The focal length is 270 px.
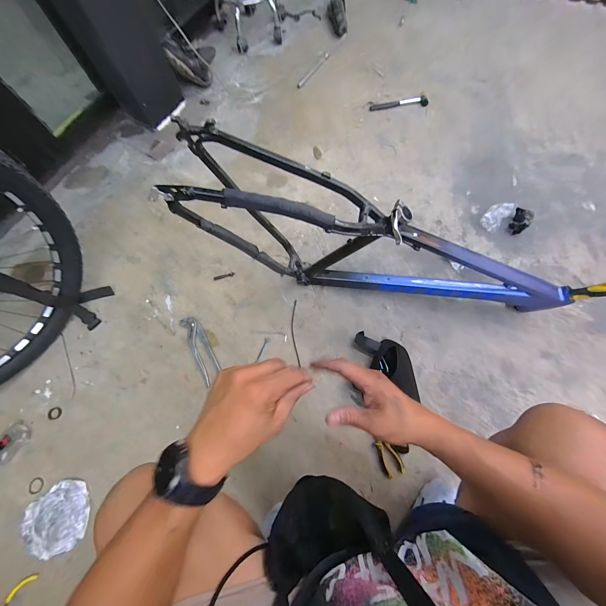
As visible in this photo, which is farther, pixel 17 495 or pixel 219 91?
pixel 219 91

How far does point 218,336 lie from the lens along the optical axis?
2.789 ft

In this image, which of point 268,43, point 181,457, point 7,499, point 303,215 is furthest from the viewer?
point 268,43

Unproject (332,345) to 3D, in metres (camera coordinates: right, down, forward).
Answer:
(0.090, 0.127, 0.827)

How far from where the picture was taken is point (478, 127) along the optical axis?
116.3 cm

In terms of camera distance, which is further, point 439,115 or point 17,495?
point 439,115

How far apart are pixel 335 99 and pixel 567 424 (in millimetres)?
1378

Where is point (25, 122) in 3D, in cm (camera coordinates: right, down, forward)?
(-96.5, -62.8, 95.1)

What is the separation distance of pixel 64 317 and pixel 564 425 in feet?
3.981

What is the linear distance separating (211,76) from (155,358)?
127.3cm

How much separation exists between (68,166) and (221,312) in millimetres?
951

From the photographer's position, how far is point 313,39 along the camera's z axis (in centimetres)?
134.5

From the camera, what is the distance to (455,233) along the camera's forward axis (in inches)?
37.55

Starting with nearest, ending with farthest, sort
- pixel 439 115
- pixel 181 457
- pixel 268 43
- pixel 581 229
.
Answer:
pixel 181 457, pixel 581 229, pixel 439 115, pixel 268 43

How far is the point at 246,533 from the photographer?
16.88 inches

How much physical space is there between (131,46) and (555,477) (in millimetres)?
1602

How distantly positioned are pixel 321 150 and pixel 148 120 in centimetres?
73.2

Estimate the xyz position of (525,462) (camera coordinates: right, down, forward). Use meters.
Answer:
(0.252, 0.181, 0.311)

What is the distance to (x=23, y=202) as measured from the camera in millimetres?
670

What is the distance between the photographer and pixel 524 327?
83.8 cm

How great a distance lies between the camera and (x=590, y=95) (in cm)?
104.7

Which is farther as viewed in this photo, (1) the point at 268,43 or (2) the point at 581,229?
(1) the point at 268,43

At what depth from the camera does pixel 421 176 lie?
103.6 cm
